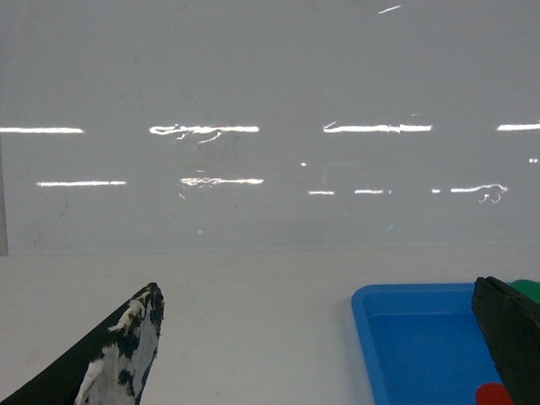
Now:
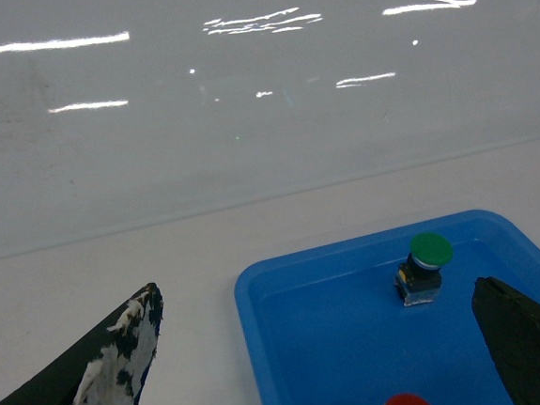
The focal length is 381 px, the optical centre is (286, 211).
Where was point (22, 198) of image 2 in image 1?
[204, 210]
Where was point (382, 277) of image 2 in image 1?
hidden
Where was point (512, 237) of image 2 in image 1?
out of view
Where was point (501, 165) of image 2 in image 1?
out of view
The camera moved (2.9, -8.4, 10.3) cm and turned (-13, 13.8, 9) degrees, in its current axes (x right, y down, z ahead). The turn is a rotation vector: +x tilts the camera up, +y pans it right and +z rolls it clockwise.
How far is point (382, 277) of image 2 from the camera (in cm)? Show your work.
Same point in image 1: hidden, so can't triangulate
Depth by eye ≈ 40.9 cm
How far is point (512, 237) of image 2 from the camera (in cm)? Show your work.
Same point in image 1: out of view, so can't triangulate
Depth by eye ≈ 42.0 cm
